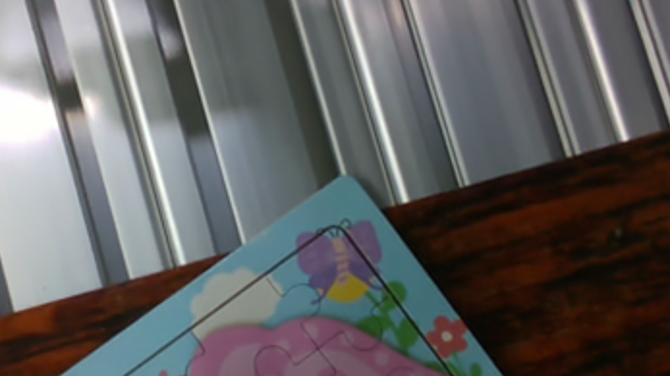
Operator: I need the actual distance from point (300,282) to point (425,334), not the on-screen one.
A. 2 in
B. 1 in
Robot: A
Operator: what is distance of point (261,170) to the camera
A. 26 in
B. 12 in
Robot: B
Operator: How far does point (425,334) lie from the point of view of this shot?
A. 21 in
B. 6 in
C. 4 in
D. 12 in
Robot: D
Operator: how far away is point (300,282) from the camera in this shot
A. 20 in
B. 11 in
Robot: B
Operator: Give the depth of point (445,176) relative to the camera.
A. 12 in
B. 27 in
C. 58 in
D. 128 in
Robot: A
